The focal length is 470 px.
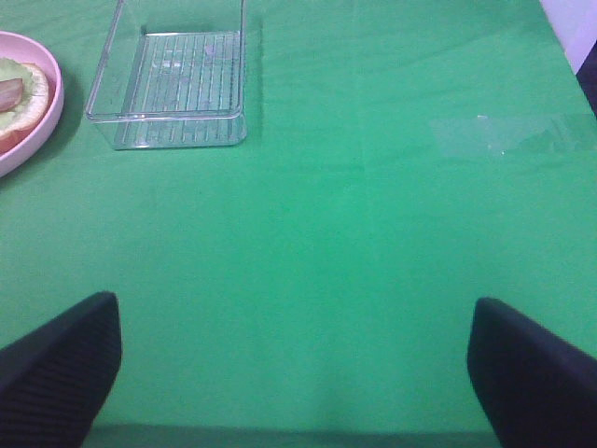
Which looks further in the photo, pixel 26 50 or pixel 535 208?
pixel 26 50

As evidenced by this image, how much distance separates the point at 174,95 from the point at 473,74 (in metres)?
0.306

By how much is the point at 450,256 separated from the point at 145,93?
1.091 ft

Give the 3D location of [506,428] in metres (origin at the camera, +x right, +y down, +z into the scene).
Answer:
(0.046, 0.049, 0.105)

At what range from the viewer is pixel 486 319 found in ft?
0.370

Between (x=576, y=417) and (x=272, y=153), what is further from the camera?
(x=272, y=153)

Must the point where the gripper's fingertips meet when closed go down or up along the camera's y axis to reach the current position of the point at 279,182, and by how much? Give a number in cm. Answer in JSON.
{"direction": "up", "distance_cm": 5.3}

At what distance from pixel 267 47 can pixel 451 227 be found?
283mm

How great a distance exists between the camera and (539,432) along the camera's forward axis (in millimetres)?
92

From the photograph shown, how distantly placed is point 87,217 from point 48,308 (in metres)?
0.080

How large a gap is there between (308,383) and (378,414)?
0.049 metres

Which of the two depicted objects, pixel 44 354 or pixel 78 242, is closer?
pixel 44 354

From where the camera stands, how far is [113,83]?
1.525 ft

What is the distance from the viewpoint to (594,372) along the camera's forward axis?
0.084 meters

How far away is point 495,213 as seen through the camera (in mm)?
387

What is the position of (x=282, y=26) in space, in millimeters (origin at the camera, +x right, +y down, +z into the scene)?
(-19, -207, 536)

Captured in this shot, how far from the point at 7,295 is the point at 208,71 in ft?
0.920

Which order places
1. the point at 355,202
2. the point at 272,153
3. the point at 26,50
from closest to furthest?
the point at 355,202, the point at 272,153, the point at 26,50

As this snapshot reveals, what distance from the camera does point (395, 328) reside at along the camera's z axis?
1.099ft

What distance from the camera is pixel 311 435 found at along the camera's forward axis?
0.980ft

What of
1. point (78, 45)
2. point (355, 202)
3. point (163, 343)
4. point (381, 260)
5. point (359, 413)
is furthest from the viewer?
point (78, 45)

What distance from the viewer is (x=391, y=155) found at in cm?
42.3

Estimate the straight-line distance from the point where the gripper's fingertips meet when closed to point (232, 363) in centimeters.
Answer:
22.2

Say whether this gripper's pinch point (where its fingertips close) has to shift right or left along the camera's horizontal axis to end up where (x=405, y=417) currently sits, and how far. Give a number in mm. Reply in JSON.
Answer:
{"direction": "right", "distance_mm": 68}

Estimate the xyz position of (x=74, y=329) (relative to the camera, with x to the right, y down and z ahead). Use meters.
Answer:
(-0.046, 0.025, 0.095)

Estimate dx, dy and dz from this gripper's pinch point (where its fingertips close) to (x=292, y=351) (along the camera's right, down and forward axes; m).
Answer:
(-0.005, 0.069, 0.207)

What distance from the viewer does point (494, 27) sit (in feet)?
1.727
